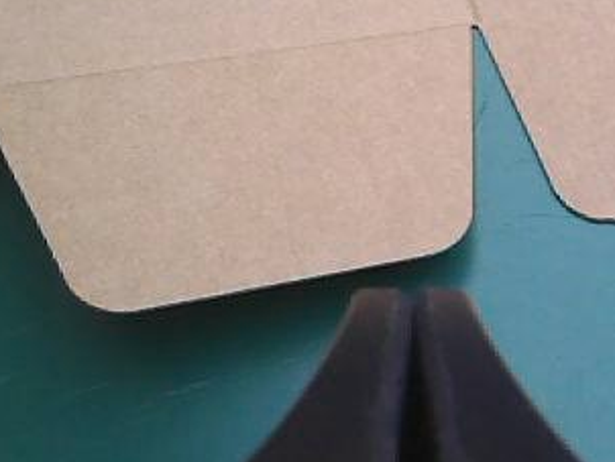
From the lens, pixel <70, 438> is about 32.9 centimeters away.
The 3D distance between pixel <569, 334> and pixel <263, 202> comes to 10.6 centimeters.
From the lens, pixel <200, 82> is about 36.2 centimeters away.
Comparing pixel <80, 9> with pixel <569, 334>, the object at greater depth is pixel <80, 9>.
The actual distance between pixel <332, 119> and pixel <200, 82> is close to 4.9 centimeters.
The real-world distance between pixel <70, 438> and pixel <17, 292> is approximately 5.5 centimeters.
